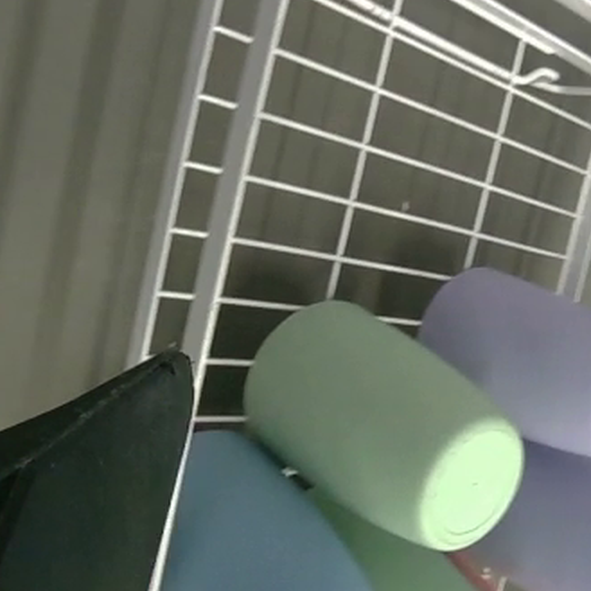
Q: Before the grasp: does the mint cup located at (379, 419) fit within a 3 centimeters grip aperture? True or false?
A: False.
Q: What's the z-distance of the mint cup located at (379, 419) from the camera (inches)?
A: Approximately 10.0 inches.
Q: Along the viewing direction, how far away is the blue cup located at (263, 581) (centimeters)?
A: Approximately 22.7 centimeters.
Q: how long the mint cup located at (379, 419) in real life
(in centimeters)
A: Approximately 12.1 centimeters.
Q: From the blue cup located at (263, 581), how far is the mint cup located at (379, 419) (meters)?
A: Approximately 0.066 meters.
